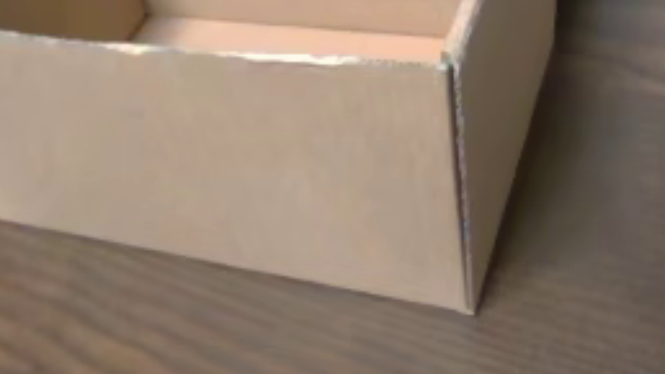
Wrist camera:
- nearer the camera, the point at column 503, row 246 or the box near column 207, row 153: The box near column 207, row 153
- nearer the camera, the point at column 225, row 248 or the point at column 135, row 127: The point at column 135, row 127
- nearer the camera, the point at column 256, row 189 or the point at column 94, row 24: The point at column 256, row 189
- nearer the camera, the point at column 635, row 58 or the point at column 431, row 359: The point at column 431, row 359
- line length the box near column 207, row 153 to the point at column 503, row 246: 10.3 centimeters
